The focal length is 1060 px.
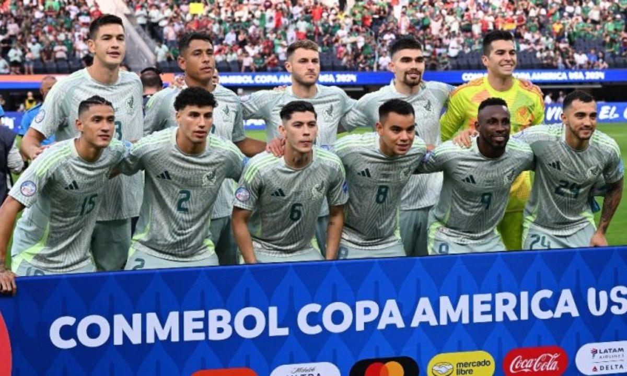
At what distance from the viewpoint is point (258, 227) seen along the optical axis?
6.96m

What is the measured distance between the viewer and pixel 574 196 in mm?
7539

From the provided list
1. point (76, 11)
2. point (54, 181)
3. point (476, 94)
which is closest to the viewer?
point (54, 181)

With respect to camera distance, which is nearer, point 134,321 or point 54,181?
point 134,321

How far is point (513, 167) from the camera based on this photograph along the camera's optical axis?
725 centimetres

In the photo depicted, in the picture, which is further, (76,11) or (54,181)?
(76,11)

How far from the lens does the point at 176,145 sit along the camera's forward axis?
6648mm

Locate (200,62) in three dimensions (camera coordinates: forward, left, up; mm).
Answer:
(7711, 822, 909)

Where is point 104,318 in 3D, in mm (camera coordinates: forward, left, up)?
(5273, 1040, -648)

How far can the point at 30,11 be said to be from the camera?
34.7 meters

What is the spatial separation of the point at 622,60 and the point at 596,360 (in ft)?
107

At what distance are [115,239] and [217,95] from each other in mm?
1305

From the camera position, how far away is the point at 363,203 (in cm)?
730

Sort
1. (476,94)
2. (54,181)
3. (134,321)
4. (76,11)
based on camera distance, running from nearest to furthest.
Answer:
(134,321) < (54,181) < (476,94) < (76,11)

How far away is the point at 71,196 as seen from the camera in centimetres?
647

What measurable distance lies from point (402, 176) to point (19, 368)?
120 inches

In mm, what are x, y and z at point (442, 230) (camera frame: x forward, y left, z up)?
(7520, -912, -298)

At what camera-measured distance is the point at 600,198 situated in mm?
15703

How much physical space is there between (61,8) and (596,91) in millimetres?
18211

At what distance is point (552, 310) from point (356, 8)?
110 ft

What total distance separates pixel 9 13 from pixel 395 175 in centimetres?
2909

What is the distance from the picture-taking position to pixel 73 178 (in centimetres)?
643
